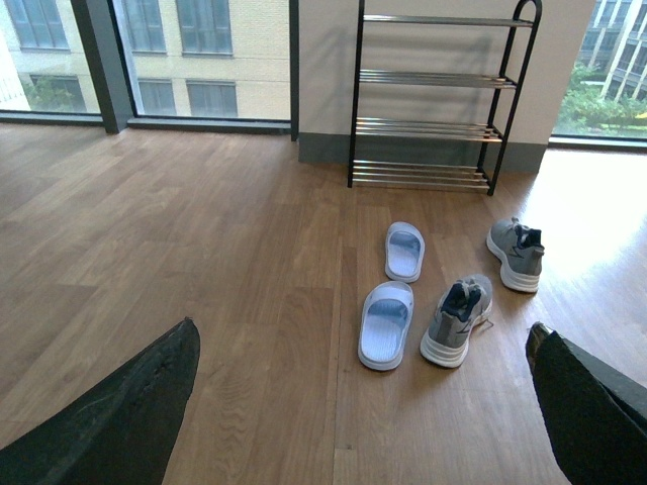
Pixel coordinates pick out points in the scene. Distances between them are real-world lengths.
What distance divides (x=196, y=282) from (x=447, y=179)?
986mm

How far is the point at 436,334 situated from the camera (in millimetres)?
757

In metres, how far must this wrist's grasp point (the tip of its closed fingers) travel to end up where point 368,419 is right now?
0.620

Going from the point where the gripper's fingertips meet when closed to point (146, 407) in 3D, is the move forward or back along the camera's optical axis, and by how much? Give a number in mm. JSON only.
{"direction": "back", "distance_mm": 25}

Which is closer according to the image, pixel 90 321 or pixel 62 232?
pixel 90 321

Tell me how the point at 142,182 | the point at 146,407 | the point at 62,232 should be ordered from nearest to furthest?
1. the point at 146,407
2. the point at 62,232
3. the point at 142,182

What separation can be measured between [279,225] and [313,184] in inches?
12.51

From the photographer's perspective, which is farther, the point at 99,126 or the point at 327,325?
the point at 99,126

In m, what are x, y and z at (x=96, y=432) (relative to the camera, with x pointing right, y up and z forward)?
(-0.036, -0.030, 0.064)

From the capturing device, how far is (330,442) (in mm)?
626

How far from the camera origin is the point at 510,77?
1399 millimetres

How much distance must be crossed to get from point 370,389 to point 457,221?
2.244 ft

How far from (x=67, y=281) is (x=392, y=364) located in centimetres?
77.5

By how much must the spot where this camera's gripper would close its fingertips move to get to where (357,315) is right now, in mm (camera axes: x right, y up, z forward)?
(64, -122, 756)

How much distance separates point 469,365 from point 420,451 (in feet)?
0.698

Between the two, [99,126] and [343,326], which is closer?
[343,326]

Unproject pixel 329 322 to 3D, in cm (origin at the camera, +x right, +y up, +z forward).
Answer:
(1.3, -15.5, 83.9)

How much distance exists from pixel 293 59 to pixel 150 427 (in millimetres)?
1794

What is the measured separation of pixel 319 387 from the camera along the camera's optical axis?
707mm

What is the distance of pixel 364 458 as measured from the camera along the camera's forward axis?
1.989 ft

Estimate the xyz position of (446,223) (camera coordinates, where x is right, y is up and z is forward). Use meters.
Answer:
(0.367, 0.072, 1.202)

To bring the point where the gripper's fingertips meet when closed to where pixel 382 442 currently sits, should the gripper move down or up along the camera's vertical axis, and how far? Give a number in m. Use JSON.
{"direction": "down", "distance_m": 0.283}

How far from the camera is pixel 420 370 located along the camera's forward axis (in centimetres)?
74.8

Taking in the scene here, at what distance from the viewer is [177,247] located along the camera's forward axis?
42.33 inches

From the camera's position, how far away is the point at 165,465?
8.6cm

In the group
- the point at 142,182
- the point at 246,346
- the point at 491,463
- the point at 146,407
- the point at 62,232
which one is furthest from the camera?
the point at 142,182

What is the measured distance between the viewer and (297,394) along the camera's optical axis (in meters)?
0.694
